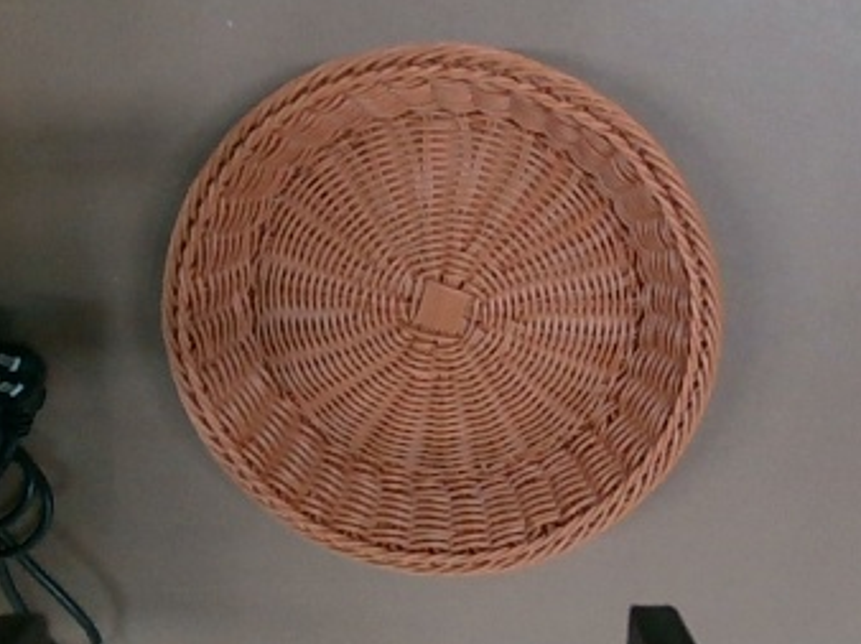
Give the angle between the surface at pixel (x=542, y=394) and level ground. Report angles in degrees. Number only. 5
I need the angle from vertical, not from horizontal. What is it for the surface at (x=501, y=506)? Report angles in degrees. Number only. 39
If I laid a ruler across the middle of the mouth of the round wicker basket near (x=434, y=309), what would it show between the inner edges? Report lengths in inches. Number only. 11
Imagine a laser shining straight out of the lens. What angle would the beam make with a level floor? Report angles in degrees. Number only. 70
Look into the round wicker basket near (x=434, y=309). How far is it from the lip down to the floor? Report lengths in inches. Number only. 2
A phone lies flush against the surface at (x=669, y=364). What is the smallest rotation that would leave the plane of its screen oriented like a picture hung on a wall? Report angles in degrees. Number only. 29
